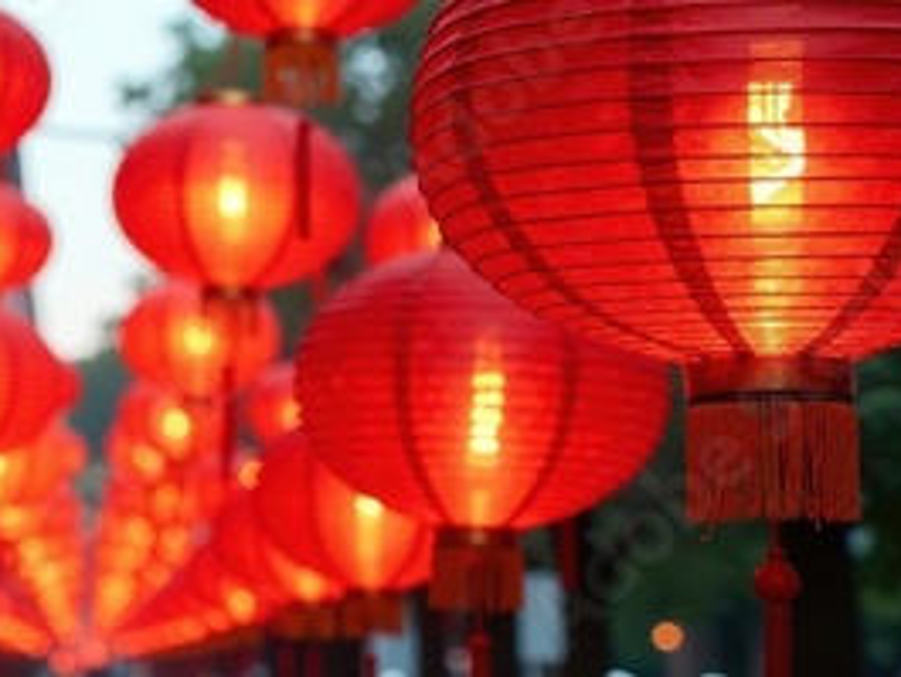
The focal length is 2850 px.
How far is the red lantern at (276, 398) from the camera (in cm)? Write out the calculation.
Edge pixels: (273, 365), (273, 440)
Physical size ≈ 33.0 cm
Size in pixels = 440 − 365 = 75 px
Distance from the camera = focal length × physical size / size in pixels = 2850 × 33.0 / 75 = 1254.0 cm
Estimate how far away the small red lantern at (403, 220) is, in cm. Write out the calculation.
Edge pixels: (364, 253), (440, 231)
Physical size ≈ 26.9 cm
Size in pixels = √((440 − 364)² + (253 − 231)²) = 79 px
Distance from the camera = focal length × physical size / size in pixels = 2850 × 26.9 / 79 = 970.4 cm
